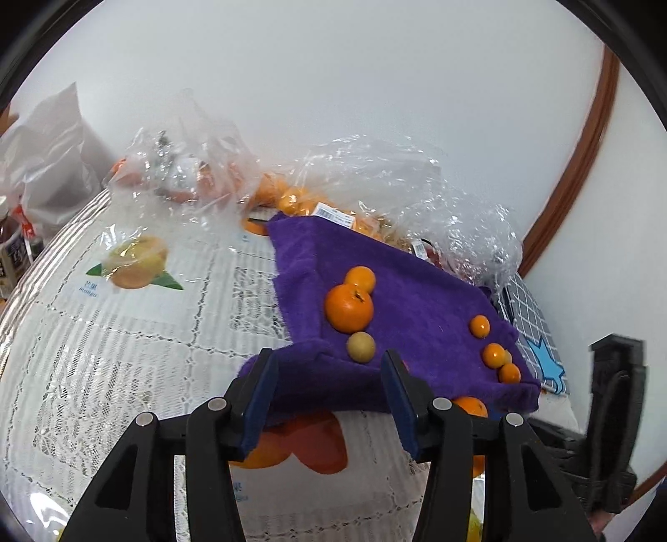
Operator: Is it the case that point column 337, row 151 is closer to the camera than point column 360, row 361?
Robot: No
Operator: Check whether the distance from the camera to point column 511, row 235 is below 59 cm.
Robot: Yes
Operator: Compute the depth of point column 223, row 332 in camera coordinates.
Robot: 17 cm
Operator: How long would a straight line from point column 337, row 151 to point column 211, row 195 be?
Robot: 21 cm
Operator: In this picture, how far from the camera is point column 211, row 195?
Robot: 24 cm
